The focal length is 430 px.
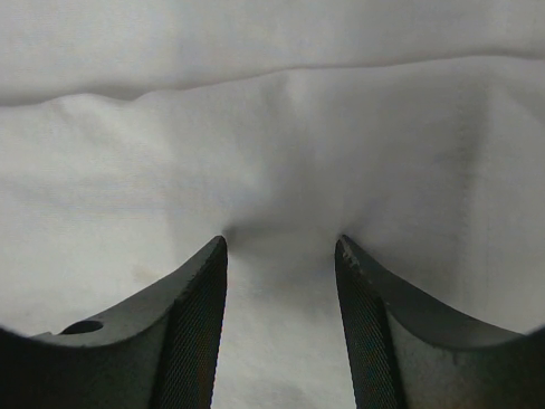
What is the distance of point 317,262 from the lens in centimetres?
15.6

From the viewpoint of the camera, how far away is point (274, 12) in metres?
0.13

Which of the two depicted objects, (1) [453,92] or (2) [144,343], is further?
(1) [453,92]

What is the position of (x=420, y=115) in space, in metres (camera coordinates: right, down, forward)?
(0.046, -0.027, 0.131)

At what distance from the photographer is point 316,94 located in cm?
13.8

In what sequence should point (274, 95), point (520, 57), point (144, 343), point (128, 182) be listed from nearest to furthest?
point (144, 343)
point (520, 57)
point (274, 95)
point (128, 182)

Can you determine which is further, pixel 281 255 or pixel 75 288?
pixel 75 288

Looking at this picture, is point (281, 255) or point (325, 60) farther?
point (281, 255)

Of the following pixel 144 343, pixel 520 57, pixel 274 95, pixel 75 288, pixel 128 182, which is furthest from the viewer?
pixel 75 288

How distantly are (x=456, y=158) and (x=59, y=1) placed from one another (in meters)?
0.15

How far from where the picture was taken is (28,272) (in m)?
0.20

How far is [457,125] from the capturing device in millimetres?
129

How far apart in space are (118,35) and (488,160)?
0.13 m

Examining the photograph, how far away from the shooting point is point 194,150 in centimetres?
15.6

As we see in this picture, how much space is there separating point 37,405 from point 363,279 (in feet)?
0.24

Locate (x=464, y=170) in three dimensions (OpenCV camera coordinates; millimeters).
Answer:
(59, -11, 131)

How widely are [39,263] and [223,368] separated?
9.2cm

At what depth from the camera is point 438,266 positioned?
14.3 cm

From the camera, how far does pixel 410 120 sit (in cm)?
13.2

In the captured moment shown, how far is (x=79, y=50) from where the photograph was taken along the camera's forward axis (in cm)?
15.7

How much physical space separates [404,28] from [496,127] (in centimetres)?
4.0

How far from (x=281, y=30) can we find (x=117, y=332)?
0.10 metres

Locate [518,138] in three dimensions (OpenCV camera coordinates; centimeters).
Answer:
(7.3, -2.0, 12.5)
